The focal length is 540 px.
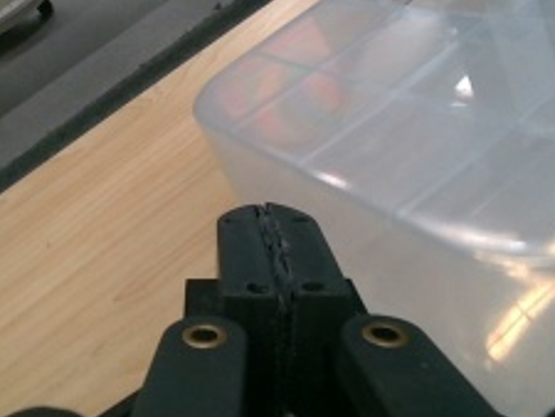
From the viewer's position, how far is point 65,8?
1.810 m

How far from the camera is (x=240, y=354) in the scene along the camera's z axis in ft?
0.228

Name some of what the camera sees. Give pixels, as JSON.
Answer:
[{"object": "box", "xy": [484, 156]}]

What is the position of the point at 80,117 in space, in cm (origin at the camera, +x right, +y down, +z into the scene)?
(-55.8, -25.9, 145.9)

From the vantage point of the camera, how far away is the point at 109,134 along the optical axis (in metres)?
0.497

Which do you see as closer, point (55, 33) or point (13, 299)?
point (13, 299)

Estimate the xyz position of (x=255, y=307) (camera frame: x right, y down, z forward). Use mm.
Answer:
(-4, 15, 80)

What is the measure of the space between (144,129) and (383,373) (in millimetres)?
456

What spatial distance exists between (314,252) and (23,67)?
182.8 cm

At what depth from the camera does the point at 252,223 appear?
0.365 ft

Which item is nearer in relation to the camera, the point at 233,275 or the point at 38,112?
the point at 233,275

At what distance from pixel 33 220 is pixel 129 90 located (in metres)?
1.111

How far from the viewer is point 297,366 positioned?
0.082m

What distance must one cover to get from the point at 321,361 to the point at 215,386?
24 mm

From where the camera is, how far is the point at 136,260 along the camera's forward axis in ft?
1.338

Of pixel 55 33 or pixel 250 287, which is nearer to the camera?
pixel 250 287

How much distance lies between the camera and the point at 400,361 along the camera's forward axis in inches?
2.73

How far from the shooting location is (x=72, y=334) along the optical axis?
378 millimetres
